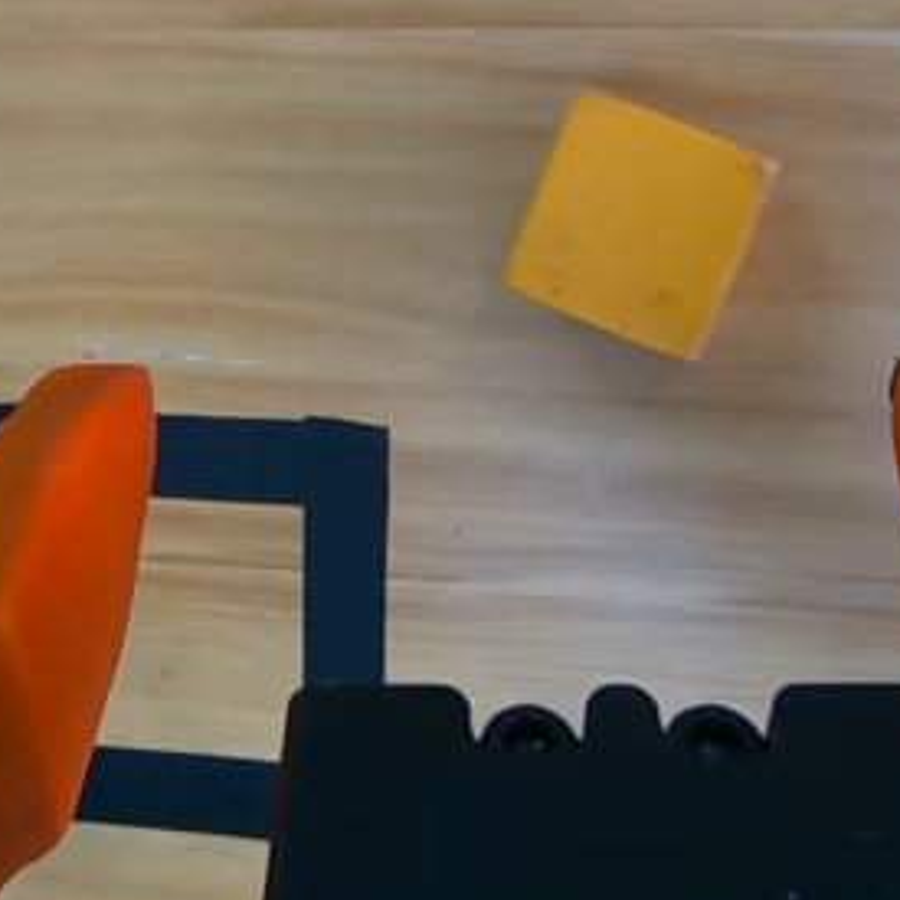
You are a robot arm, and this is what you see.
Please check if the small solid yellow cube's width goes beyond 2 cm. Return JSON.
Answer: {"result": true}
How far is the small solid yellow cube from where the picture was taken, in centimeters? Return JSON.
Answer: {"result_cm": 23.4}
